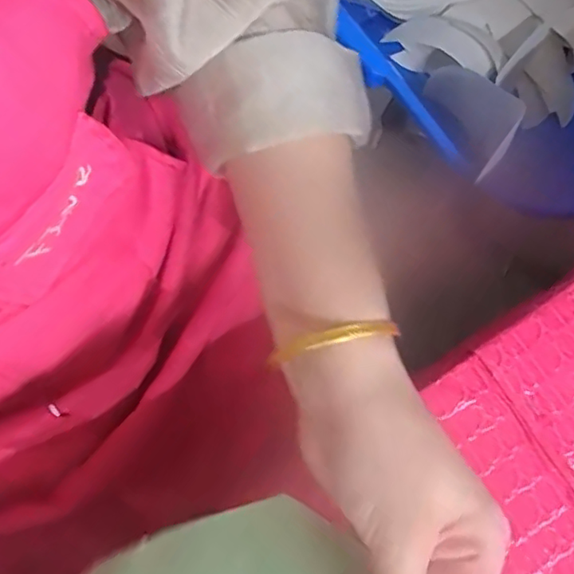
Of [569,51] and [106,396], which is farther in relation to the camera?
[569,51]

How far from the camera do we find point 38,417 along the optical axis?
16.09 inches

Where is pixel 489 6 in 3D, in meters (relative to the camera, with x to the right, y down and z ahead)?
(0.260, -0.361, 0.682)

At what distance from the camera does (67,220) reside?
311 millimetres

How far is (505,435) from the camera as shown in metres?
0.29

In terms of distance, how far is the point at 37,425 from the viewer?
0.41m

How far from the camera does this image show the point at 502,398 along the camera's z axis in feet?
0.97

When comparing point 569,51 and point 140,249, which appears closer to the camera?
point 140,249

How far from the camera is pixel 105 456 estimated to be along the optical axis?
17.11 inches

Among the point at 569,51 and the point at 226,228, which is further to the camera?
the point at 569,51

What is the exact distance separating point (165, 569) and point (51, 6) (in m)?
0.22

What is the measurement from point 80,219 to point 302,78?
145mm

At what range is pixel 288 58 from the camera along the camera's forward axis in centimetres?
25.4

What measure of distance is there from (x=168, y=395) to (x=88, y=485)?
0.08 metres

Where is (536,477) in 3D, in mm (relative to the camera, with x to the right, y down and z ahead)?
(126, 94, 290)

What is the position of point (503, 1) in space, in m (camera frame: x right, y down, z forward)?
(0.279, -0.368, 0.681)

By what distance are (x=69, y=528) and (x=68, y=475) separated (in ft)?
0.12

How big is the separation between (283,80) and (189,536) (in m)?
0.19

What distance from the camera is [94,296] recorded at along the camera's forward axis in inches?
15.68

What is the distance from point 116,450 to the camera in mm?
434

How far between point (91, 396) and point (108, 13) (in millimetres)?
254
